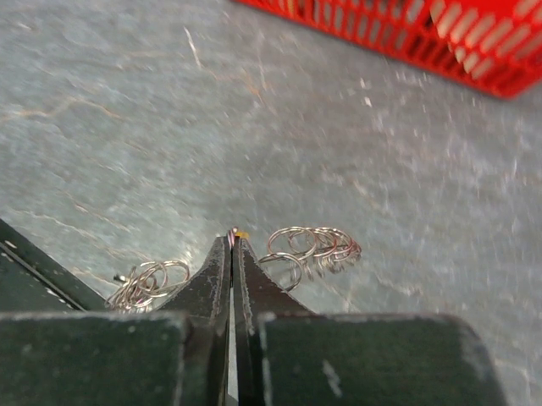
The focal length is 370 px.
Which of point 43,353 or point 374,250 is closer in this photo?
point 43,353

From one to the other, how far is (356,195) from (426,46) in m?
0.175

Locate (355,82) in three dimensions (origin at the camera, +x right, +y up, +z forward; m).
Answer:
(0.100, 0.145, 0.447)

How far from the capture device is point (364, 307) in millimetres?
373

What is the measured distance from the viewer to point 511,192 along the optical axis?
406mm

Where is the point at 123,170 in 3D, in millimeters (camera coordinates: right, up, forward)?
(-176, 39, 420)

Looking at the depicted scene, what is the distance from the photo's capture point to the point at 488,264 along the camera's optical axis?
38.4 centimetres

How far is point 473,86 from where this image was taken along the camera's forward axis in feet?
1.402

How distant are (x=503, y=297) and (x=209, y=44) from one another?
1.438 feet

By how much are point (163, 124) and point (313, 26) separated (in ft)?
0.726

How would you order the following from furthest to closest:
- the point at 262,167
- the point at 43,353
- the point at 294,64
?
the point at 294,64, the point at 262,167, the point at 43,353

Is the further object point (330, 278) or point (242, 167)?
point (242, 167)

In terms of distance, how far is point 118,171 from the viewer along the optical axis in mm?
420

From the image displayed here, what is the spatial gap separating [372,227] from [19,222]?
0.403 metres

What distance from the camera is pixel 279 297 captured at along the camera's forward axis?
88 millimetres

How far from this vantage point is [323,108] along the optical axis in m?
0.438

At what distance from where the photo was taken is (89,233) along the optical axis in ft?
1.308

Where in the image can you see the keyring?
[313, 247]
